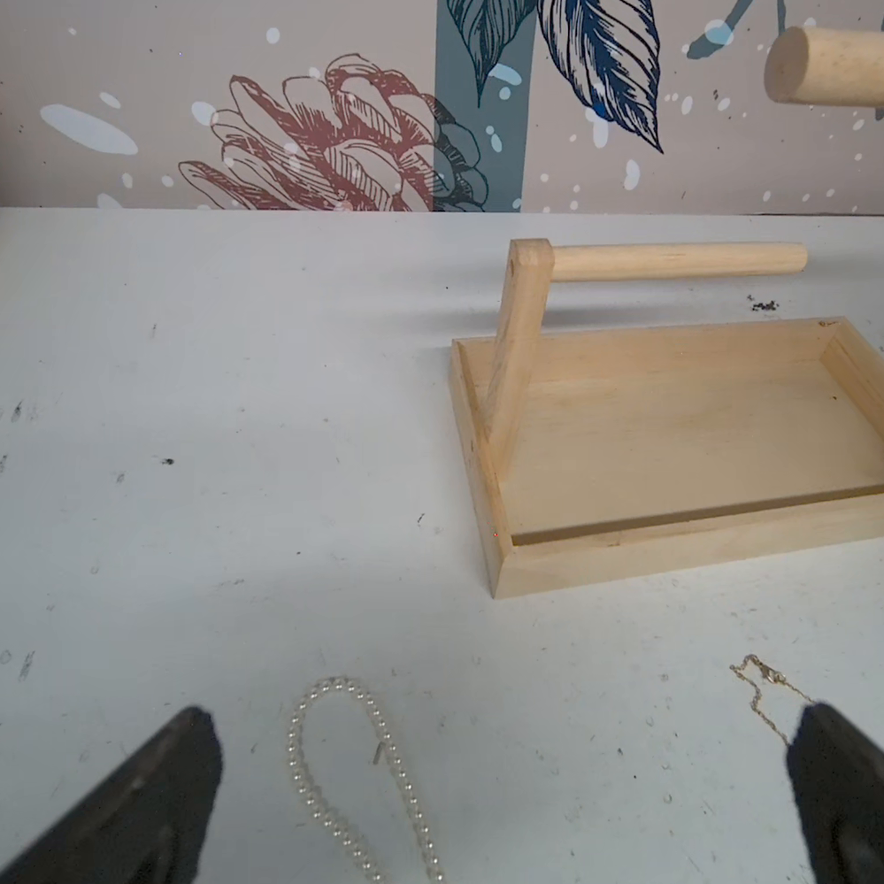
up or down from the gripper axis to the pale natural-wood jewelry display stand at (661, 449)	Down.
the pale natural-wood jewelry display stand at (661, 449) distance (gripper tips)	0.31 m.
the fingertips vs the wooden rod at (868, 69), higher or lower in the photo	Lower.
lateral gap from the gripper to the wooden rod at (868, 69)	0.10 m to the right.
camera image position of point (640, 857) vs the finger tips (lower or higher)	Lower.
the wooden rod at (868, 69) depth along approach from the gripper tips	0.12 m.
